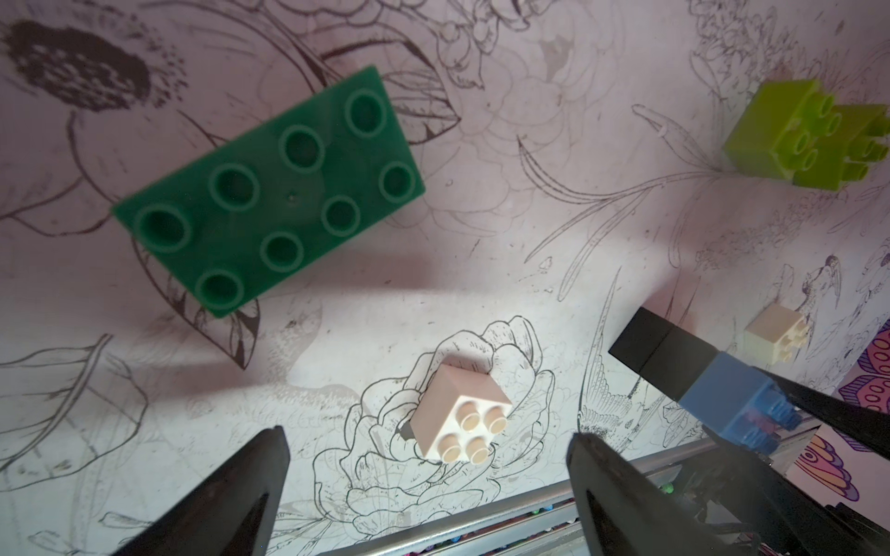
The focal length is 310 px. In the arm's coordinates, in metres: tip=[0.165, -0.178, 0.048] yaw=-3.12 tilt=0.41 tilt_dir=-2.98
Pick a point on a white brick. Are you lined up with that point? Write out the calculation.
White brick: at (460, 413)
Where the gripper would land: (392, 365)
Error right in the image: about 0.021 m
Error up in the image: about -0.013 m
Image right, in the arm's axes = (cos(yaw), sin(yaw)) = (cos(-3.12), sin(-3.12)) = (-1.000, -0.022)
Image up, in the arm's axes = (-sin(yaw), cos(yaw)) = (0.022, -1.000)
Move = error right * image right + error up * image up = 0.021 * (-1.000, -0.022) + (-0.013) * (0.022, -1.000) = (-0.021, 0.013) m
New position = tip + move = (0.165, -0.178) + (-0.021, 0.013) = (0.144, -0.165) m
Distance to move = sqrt((-0.021)^2 + 0.013^2) = 0.025 m
Lined up (within 0.02 m)? 0.025 >= 0.02, so no
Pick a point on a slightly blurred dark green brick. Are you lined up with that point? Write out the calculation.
Slightly blurred dark green brick: at (269, 192)
Where the gripper would land: (392, 365)
Error right in the image: about -0.031 m
Error up in the image: about 0.072 m
Image right, in the arm's axes = (cos(yaw), sin(yaw)) = (cos(-3.12), sin(-3.12)) = (-1.000, -0.022)
Image up, in the arm's axes = (-sin(yaw), cos(yaw)) = (0.022, -1.000)
Move = error right * image right + error up * image up = -0.031 * (-1.000, -0.022) + 0.072 * (0.022, -1.000) = (0.033, -0.071) m
New position = tip + move = (0.165, -0.178) + (0.033, -0.071) = (0.198, -0.249) m
Distance to move = sqrt(0.033^2 + (-0.071)^2) = 0.078 m
Lined up (within 0.02 m)? 0.078 >= 0.02, so no
